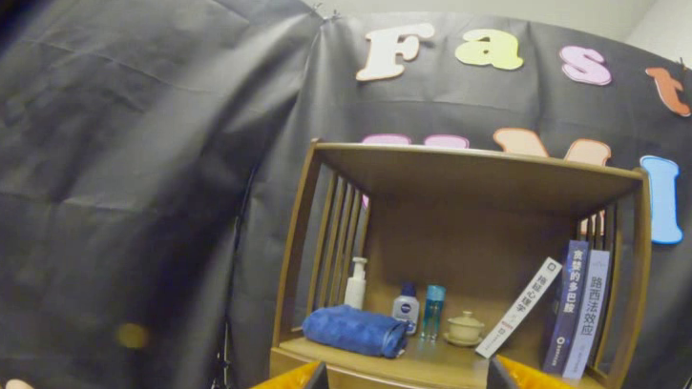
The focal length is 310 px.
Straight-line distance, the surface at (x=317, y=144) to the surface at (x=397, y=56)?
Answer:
76 cm.
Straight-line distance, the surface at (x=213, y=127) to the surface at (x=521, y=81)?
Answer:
94 cm.
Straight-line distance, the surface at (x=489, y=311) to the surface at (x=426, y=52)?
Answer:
101 cm.
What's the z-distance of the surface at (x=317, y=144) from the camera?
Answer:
54 cm.
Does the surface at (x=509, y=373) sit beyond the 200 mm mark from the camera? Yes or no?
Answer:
No.
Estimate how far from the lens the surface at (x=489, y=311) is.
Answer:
62 cm.
